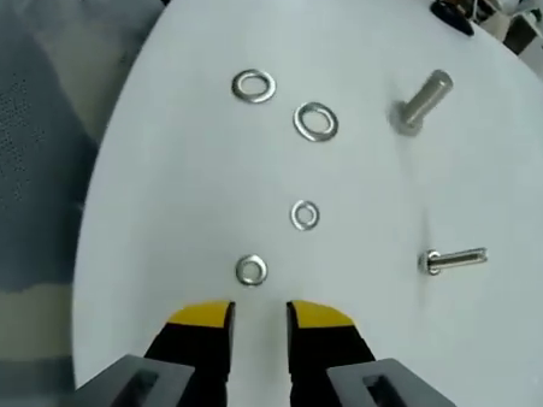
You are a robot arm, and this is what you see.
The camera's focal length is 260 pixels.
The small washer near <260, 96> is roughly 34 millimetres across.
